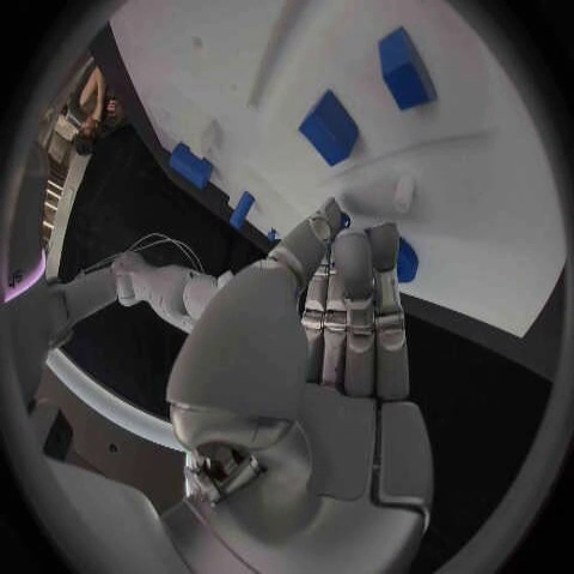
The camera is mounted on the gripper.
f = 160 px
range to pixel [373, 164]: 7.2 cm
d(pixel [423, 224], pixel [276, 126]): 10.8 cm
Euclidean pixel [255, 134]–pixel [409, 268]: 14.8 cm
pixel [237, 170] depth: 16.4 cm
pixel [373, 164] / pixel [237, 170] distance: 15.1 cm
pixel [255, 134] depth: 10.0 cm
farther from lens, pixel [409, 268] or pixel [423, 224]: Pixel [409, 268]
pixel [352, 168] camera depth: 8.0 cm
